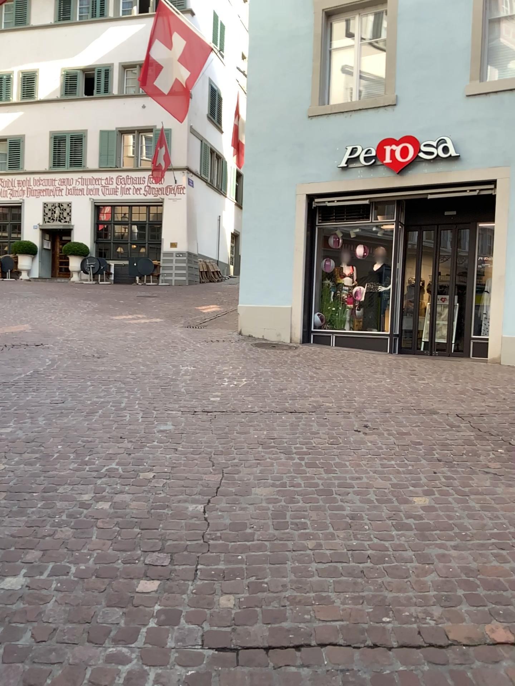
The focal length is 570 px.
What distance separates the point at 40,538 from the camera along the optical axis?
108 inches

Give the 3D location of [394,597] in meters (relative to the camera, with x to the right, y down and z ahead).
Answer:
(0.55, 1.05, 2.33)

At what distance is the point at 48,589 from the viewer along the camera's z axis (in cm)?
234

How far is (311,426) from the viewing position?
455 centimetres

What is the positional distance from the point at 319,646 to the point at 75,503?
1.63 metres

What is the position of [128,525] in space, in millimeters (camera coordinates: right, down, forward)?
(-658, 934, 2885)

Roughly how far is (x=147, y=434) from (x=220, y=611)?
7.06 feet

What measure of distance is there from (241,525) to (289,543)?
30 centimetres

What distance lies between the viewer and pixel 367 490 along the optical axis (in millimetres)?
3346

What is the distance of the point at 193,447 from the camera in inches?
158

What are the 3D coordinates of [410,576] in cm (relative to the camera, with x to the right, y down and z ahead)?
(66, 103, 248)

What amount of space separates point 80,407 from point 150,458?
132cm

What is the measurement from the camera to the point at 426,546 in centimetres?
272

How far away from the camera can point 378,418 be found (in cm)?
475

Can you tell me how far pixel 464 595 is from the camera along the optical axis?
2346 mm

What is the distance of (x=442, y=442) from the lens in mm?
4156

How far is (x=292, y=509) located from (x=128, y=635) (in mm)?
1222
